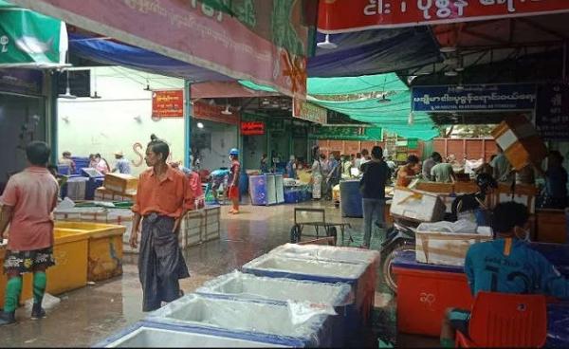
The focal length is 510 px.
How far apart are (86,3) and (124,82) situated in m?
15.3

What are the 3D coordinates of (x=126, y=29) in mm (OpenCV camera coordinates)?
(-754, -690, 2430)

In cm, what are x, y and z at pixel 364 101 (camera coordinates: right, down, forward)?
(198, -182, 1259)

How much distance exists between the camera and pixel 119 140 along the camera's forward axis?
1722cm

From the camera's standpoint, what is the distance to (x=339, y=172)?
20719 mm

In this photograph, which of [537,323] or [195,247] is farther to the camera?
[195,247]

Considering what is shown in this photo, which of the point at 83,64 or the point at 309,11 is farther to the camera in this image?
the point at 83,64

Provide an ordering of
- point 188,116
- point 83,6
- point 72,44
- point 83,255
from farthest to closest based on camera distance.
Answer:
point 188,116, point 72,44, point 83,255, point 83,6

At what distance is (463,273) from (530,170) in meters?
3.85

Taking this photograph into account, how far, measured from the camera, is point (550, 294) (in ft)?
9.69

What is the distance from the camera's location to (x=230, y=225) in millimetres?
12102

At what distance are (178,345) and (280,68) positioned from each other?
3242 mm

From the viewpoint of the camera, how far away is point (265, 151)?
87.0ft

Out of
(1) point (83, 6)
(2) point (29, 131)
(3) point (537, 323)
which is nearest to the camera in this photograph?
(1) point (83, 6)

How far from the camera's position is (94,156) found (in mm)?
16734

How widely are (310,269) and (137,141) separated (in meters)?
13.8

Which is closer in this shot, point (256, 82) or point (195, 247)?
point (256, 82)

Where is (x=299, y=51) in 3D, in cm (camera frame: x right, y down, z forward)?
(13, -108, 450)

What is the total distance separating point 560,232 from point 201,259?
5.57 metres

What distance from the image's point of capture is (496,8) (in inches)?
152

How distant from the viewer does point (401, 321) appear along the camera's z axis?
4836mm

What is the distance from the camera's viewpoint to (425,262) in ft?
15.3

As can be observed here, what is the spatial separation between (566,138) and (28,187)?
8215 mm
